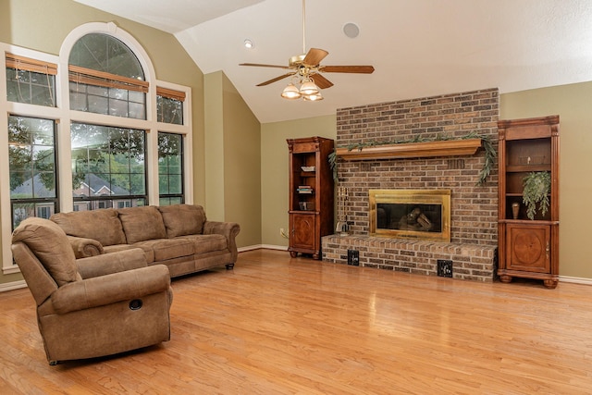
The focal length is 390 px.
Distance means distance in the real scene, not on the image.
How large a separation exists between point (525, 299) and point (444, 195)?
1.96m

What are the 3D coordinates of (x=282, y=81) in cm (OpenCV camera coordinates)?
(-23, -196, 664)

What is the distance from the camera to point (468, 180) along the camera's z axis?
5664 millimetres

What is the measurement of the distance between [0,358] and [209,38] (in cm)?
522

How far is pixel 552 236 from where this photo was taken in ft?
15.5

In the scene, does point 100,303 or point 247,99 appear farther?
point 247,99

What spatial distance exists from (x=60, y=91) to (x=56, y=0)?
1183mm

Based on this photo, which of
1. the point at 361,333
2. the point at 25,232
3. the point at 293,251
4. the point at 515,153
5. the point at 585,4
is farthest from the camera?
the point at 293,251

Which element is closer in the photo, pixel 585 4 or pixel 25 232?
pixel 25 232

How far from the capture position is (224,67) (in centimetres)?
688

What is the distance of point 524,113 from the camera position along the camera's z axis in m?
5.28

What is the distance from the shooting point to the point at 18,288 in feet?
15.9

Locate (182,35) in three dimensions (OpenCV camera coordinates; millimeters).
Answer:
(-1902, -2718, 6578)

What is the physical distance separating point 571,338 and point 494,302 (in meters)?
0.98

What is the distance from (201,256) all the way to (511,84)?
4838 mm

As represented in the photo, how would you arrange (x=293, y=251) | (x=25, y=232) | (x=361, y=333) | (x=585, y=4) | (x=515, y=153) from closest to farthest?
1. (x=25, y=232)
2. (x=361, y=333)
3. (x=585, y=4)
4. (x=515, y=153)
5. (x=293, y=251)

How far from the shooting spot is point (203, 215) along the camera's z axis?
6281mm

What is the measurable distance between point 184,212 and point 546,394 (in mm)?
4958

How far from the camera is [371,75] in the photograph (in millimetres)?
5922

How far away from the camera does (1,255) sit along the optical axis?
471cm

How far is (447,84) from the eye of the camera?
18.5 feet

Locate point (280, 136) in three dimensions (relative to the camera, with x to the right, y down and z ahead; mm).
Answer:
(-298, -1192, 7648)

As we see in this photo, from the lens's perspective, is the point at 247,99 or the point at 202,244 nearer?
the point at 202,244
